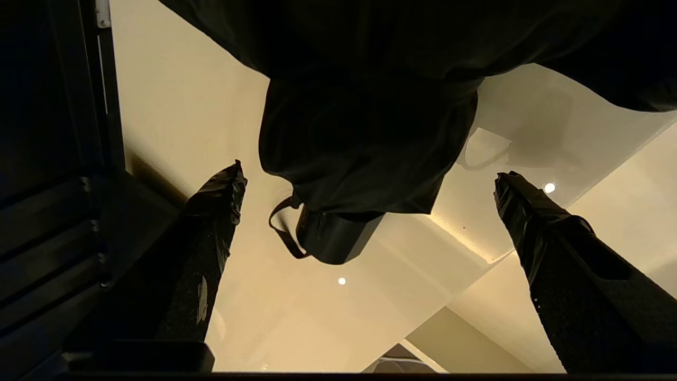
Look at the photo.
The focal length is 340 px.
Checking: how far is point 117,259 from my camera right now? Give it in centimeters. 34.5 centimeters
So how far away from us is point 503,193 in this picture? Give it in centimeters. 12.3 centimeters
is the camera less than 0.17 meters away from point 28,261 no
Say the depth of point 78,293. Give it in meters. 0.351 meters
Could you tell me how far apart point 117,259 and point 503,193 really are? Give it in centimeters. 36.6 centimeters
